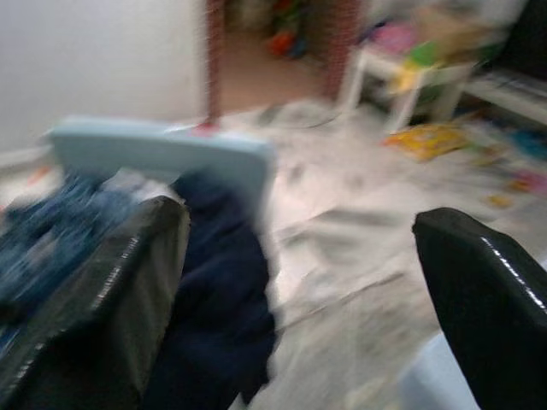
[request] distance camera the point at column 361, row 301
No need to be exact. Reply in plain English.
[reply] Maybe 1078mm.
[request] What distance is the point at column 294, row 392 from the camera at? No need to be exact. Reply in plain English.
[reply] Close to 863mm.
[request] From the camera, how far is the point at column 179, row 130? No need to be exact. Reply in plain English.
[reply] Looks like 577mm.
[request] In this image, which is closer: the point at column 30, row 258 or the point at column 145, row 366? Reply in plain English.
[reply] The point at column 145, row 366.
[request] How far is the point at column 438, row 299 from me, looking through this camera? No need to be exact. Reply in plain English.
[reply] The point at column 438, row 299 sits about 89mm away.
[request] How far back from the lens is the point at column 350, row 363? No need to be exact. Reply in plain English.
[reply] Close to 927mm.
